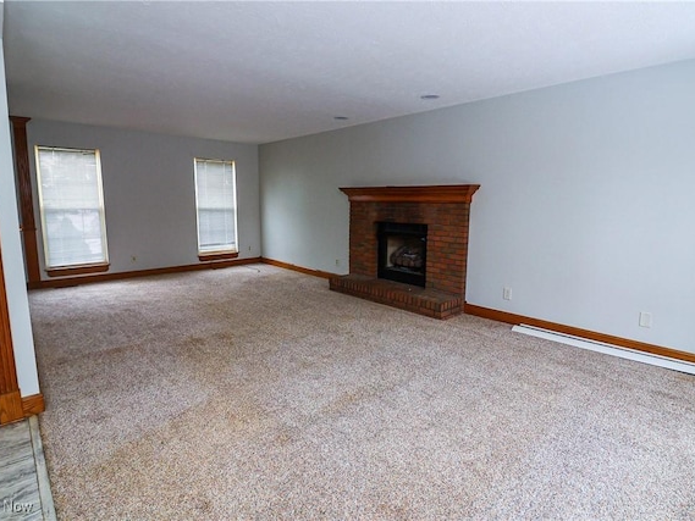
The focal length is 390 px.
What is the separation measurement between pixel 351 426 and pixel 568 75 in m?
3.32

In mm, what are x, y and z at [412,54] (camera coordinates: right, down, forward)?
(472, -1501, 2812)

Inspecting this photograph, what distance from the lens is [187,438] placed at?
2144 mm

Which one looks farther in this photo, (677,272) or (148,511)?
(677,272)

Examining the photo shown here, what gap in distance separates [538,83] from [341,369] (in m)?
3.09

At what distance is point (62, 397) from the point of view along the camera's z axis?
8.44ft

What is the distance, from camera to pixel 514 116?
387 centimetres

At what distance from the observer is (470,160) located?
4280 millimetres

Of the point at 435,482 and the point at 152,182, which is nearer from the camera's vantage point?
the point at 435,482

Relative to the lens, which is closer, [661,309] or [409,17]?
[409,17]

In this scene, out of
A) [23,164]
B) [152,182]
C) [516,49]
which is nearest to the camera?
[516,49]

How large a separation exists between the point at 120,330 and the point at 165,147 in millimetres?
3710

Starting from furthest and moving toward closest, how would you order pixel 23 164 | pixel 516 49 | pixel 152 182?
pixel 152 182
pixel 23 164
pixel 516 49

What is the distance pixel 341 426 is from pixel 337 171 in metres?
4.38

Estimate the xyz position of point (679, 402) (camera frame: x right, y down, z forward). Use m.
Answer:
(2.19, 0.93, 2.52)

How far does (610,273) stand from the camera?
134 inches

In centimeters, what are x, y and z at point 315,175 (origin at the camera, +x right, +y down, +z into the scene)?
(-52, -140, 636)

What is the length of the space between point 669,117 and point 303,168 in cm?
486

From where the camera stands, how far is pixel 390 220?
5.19 metres

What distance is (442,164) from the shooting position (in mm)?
4567

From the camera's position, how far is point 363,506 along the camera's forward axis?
1.67 meters

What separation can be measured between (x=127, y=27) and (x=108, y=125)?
3876 millimetres

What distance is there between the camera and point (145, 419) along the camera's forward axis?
233 cm
